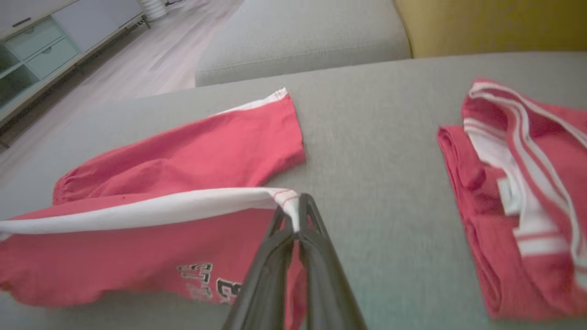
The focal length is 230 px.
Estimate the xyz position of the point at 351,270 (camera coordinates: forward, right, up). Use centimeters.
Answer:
(17.2, 4.4, -6.6)

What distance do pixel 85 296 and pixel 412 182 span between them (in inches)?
11.46

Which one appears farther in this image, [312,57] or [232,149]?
[312,57]

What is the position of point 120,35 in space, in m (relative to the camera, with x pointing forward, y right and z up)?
(2.497, -1.990, 1.706)

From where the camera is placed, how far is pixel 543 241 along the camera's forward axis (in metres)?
0.135

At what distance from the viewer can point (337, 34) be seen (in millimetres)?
508

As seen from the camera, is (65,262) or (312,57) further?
(312,57)

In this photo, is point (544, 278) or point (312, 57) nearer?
point (544, 278)

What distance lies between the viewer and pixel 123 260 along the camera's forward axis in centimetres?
16.0

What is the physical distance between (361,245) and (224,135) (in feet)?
0.694

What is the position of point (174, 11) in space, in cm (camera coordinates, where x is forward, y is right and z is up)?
(279.9, -153.1, 220.1)

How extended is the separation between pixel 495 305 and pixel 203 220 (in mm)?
193

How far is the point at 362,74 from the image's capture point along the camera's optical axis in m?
0.332

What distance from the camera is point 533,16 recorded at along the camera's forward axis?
1.115 feet

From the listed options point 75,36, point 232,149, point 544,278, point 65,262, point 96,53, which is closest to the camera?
point 544,278

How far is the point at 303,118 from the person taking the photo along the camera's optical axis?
285mm

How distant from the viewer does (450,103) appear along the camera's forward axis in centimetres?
25.3

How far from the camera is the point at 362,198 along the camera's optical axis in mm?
201

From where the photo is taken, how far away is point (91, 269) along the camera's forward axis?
16.7cm

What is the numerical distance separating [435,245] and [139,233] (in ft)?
0.700

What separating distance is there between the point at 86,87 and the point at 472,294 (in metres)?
2.527

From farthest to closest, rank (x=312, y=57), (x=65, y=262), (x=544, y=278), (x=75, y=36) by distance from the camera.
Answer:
(x=75, y=36)
(x=312, y=57)
(x=65, y=262)
(x=544, y=278)

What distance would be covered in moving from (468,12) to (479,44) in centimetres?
6.3
